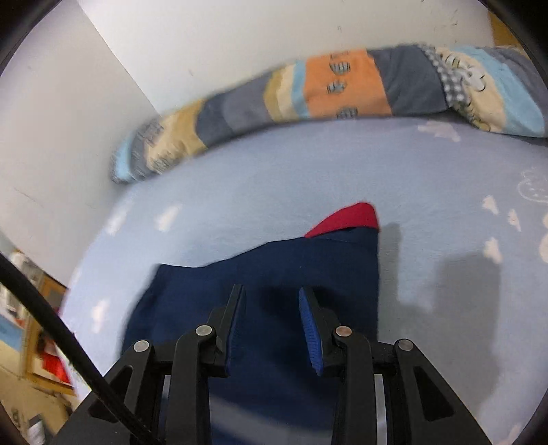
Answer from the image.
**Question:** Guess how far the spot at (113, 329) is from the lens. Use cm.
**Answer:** 28.8 centimetres.

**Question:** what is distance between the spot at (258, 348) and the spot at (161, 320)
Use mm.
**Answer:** 115 millimetres.

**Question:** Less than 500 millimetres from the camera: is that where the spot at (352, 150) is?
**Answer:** Yes.

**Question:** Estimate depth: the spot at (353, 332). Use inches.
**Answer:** 2.7 inches.

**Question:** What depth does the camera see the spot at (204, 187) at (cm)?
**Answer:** 42.9 centimetres.

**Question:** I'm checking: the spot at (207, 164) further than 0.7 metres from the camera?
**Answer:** No.

